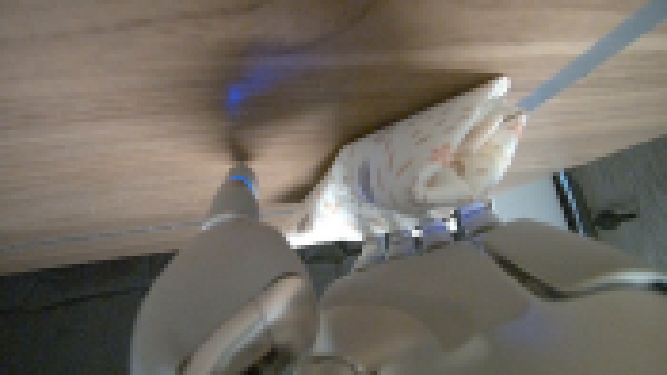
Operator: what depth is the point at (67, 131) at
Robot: 10.2 centimetres
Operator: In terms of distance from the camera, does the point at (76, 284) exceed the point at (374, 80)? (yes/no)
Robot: Yes
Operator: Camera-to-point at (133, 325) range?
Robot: 59.1 centimetres
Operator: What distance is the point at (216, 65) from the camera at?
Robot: 8.0 centimetres
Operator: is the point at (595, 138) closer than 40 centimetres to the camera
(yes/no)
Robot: Yes
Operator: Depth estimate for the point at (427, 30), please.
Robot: 7.9 centimetres
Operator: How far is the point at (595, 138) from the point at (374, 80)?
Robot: 24.6 centimetres
